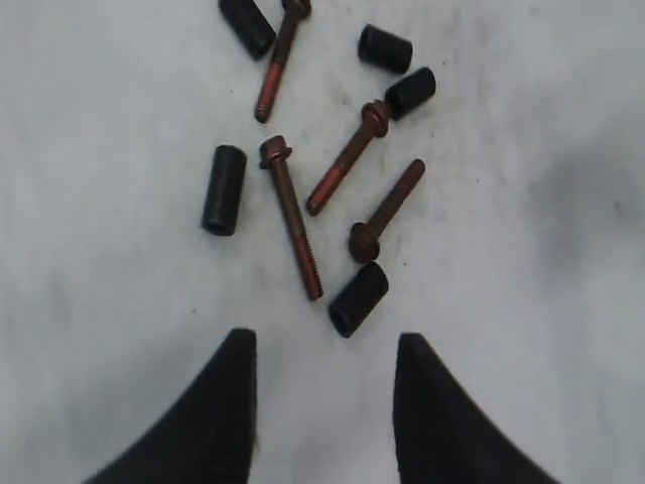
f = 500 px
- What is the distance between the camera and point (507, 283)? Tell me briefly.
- Maybe 28.1 cm.
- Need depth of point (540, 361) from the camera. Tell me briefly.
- Approximately 28.2 cm.
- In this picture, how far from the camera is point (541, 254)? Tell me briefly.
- Roughly 29.6 cm from the viewpoint.
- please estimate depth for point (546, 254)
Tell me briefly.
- 29.8 cm.
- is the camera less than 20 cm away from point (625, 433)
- Nope.
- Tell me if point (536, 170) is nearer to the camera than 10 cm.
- Nope.
